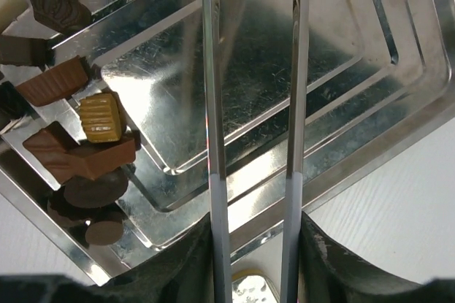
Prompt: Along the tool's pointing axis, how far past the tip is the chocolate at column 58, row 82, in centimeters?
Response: 6.9 cm.

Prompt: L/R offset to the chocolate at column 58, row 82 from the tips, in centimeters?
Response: Left: 10.9 cm.

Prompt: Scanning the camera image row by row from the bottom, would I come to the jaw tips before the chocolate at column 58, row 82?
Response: Yes.

